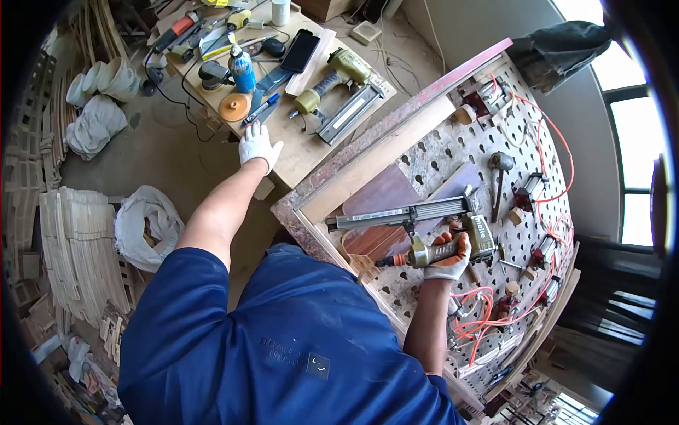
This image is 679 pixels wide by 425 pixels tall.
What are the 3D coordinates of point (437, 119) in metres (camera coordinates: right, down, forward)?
(0.370, -0.311, 0.668)

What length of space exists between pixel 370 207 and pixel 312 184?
21.7 centimetres

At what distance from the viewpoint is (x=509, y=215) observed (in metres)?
0.775

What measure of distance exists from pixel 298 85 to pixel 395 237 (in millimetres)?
584

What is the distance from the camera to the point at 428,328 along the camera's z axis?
36.6cm

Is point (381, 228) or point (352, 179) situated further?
point (381, 228)

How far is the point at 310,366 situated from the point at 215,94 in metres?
0.718

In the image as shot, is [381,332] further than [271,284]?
No

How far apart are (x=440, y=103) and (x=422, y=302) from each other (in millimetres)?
670

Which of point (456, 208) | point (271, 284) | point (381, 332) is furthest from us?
point (456, 208)

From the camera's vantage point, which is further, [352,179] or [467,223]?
[352,179]

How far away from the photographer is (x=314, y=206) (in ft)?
2.162

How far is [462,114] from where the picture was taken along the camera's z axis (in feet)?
2.305

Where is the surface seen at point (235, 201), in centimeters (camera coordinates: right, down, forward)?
(-17.4, -1.2, 35.9)

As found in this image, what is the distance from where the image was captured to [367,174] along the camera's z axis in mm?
667

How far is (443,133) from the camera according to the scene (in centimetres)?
75.0

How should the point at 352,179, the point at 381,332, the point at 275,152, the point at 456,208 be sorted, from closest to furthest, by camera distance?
the point at 381,332 < the point at 456,208 < the point at 275,152 < the point at 352,179

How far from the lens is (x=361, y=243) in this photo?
73.1 centimetres

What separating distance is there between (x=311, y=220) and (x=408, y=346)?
0.448 meters

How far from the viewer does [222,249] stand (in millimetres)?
289

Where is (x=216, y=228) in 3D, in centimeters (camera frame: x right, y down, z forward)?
(-17.8, 3.1, 29.9)

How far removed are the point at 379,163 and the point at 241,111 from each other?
451 mm

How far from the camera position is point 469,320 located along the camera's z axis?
0.850 meters
